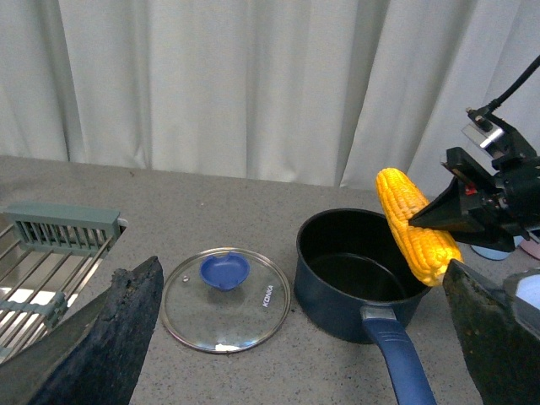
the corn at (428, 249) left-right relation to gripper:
right
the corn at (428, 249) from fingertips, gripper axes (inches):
5 right, 5 down and 7 forward
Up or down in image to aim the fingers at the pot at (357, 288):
down
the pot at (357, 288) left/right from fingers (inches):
4 right
